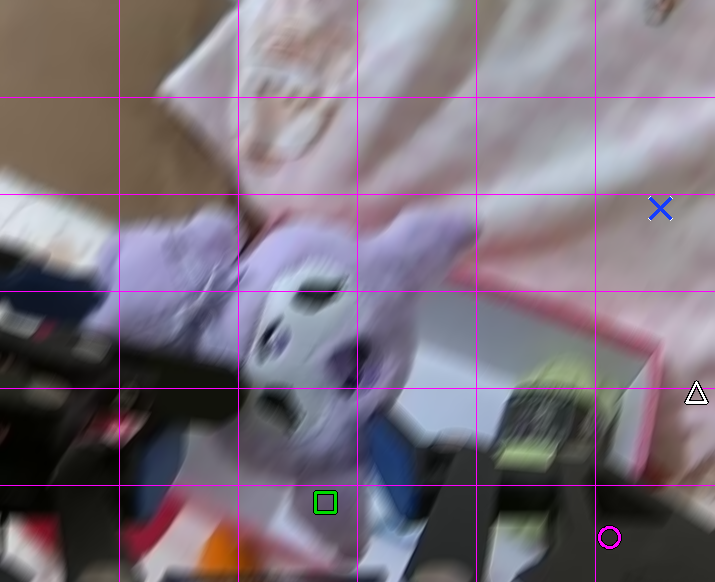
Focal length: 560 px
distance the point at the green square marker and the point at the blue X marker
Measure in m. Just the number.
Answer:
0.289
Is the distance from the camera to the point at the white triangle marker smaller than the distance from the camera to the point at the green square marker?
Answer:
no
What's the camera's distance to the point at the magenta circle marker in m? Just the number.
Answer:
0.066
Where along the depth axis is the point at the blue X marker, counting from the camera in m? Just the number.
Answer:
0.325
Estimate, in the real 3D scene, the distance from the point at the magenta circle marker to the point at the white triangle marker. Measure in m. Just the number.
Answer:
0.348
